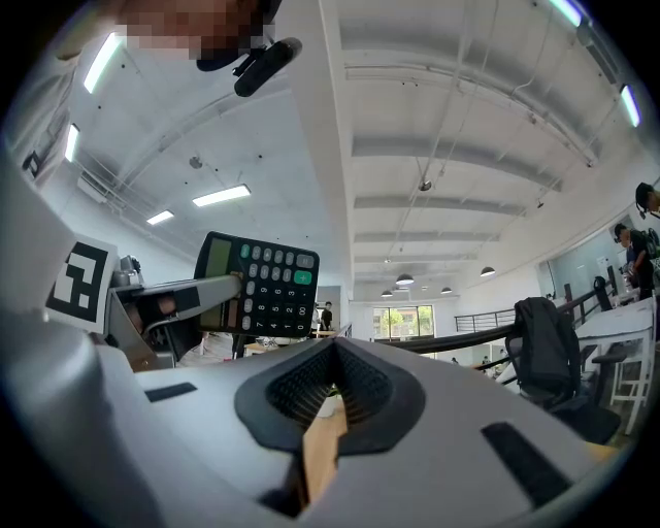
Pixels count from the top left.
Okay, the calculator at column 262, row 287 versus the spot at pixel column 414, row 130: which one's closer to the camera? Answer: calculator at column 262, row 287
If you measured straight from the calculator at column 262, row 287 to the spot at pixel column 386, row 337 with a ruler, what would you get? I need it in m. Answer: 7.60
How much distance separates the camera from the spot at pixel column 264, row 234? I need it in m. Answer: 5.05
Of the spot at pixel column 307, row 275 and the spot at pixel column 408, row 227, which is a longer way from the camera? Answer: spot at pixel column 408, row 227
